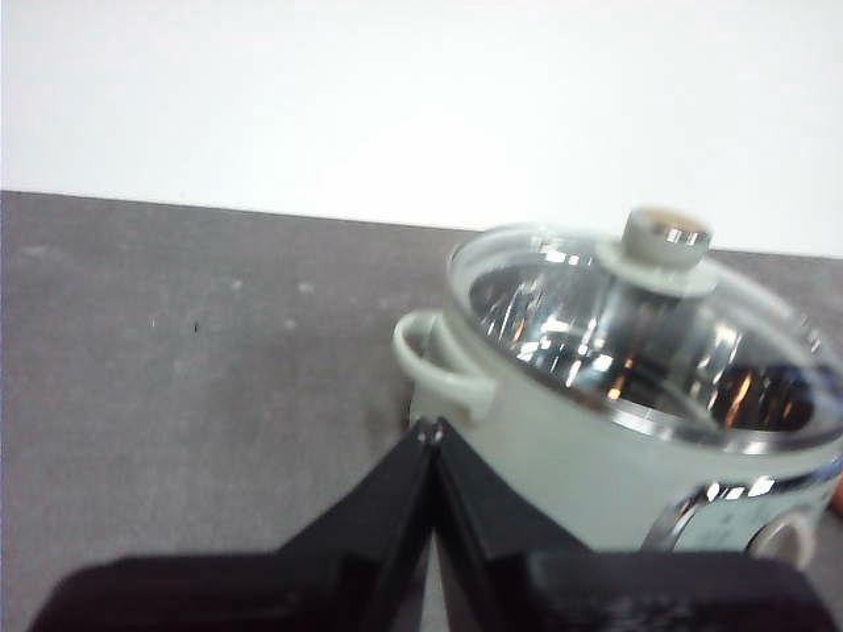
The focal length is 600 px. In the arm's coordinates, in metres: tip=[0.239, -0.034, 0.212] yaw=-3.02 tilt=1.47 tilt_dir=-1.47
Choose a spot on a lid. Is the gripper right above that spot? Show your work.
Lid: at (694, 374)
Where the gripper would land: below the picture
Gap right in the picture ≈ 0.216 m
Gap up in the picture ≈ 0.263 m
Picture right, in the arm's axes = (cos(yaw), sin(yaw)) = (cos(-3.02), sin(-3.02)) = (-0.993, -0.121)
Picture up, in the arm's axes = (-sin(yaw), cos(yaw)) = (0.121, -0.993)
Move = gap right × picture right + gap up × picture up = 0.216 × (-0.993, -0.121) + 0.263 × (0.121, -0.993) = (-0.183, -0.287) m
Goal = tip + move = (0.239, -0.034) + (-0.183, -0.287) = (0.056, -0.321) m
Distance to move = √((-0.183)² + (-0.287)²) = 0.340 m
Lined up (within 0.02 m)? 0.340 ≥ 0.02, so no
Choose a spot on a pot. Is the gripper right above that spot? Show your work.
Pot: at (648, 395)
Where the gripper would land: below the picture
Gap right in the picture ≈ 0.193 m
Gap up in the picture ≈ 0.269 m
Picture right, in the arm's axes = (cos(yaw), sin(yaw)) = (cos(-3.02), sin(-3.02)) = (-0.993, -0.121)
Picture up, in the arm's axes = (-sin(yaw), cos(yaw)) = (0.121, -0.993)
Move = gap right × picture right + gap up × picture up = 0.193 × (-0.993, -0.121) + 0.269 × (0.121, -0.993) = (-0.159, -0.290) m
Goal = tip + move = (0.239, -0.034) + (-0.159, -0.290) = (0.080, -0.324) m
Distance to move = √((-0.159)² + (-0.290)²) = 0.331 m
Lined up (within 0.02 m)? 0.331 ≥ 0.02, so no
